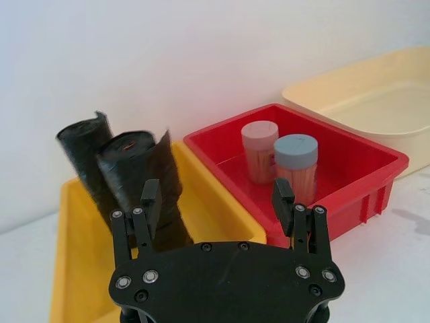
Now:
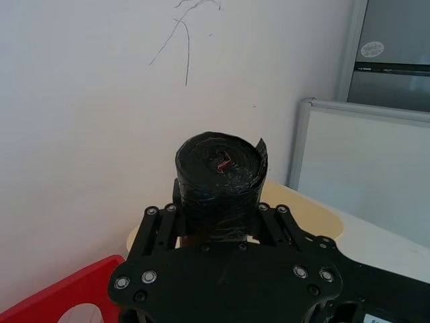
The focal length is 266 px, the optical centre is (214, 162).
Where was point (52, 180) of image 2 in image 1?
[214, 33]
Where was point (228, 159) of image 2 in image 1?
moved
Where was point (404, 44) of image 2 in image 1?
out of view
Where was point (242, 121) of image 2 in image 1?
out of view
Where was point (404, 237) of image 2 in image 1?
out of view
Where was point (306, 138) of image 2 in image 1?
out of view
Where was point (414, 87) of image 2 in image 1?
out of view
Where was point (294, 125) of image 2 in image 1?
out of view
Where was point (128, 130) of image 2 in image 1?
out of view
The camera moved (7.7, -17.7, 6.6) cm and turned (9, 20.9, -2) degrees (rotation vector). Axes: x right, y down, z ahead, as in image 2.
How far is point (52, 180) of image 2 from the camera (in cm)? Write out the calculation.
Match in image 1: (214, 33)
Lens distortion: small
With the camera's turn undone = (214, 33) rotated by (-9, -20.9, 2) degrees = (119, 74)
Shift in y = 74 - 180 = -106 px
Pixels from centre = 74 - 162 = -88 px
Depth = (focal length * move down - pixels from centre * move ahead) / shift = (266 * (-17.7) - (-88) * 6.6) / (-106) = (-4708.2 - (-580.8)) / (-106) = -4127.4 / (-106) = 38.9 cm
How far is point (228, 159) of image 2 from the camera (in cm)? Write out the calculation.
Match in image 1: it moved, so can't triangulate
Estimated depth ~ 14.6 cm
